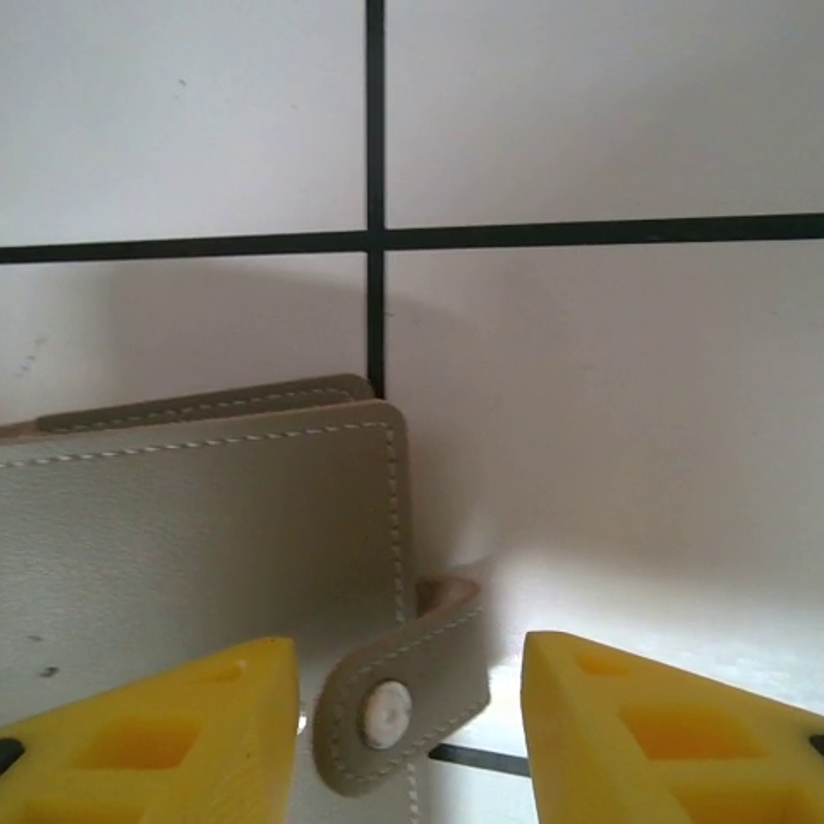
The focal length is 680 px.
To drag the card holder located at column 110, row 545 toward the middle of the image, which side of it do you hold, left or right? Right
If the photo were mistakenly rotated 180 degrees and then flipped left-to-right, which side of centre would the glossy tile located at column 175, row 119 be on, left or right? Left
Drag the card holder located at column 110, row 545 horizontally toward the nearest side edge of the frame. Which of its sides is at the front, right or left? Left
